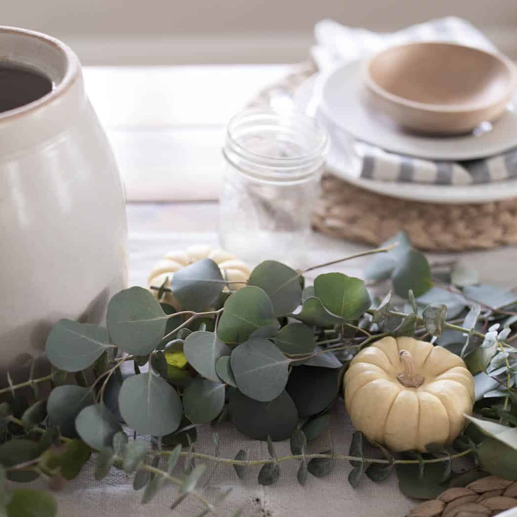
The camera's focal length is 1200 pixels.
what depth is the white cloth napkin @ x=416, y=167 at
[centimeters] Leave out the unit.

119.3

what depth is the braided straw placemat @ x=456, y=217 at
[centimeters] Leave out the unit.

119.5

what depth is the beige bowl @ x=439, y=86 at
[centimeters] Leave out the unit.

130.1

what depth is the glass mason jar @ x=270, y=186 at
[centimeters] Leave out the unit.

114.4

what depth is the spot at pixel x=395, y=202 at
[centimeters] Leave out the unit.

121.2

what depth is the spot at pixel x=163, y=100 at
[centimeters] Leave out the unit.

141.0

what is distance between the spot at pixel x=373, y=481 and the white cloth napkin @ x=416, y=167
[centimeters] Leave out the unit.

38.2

